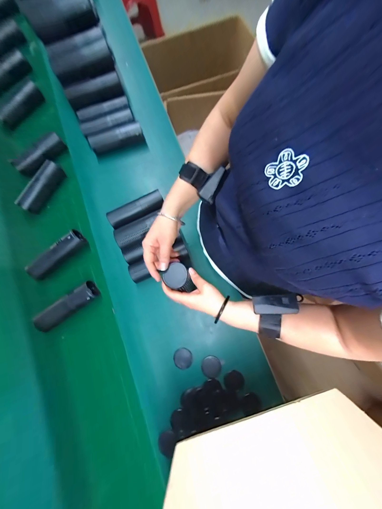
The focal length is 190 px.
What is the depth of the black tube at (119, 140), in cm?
60.9
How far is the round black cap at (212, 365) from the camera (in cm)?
50.2
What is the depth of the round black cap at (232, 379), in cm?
49.2
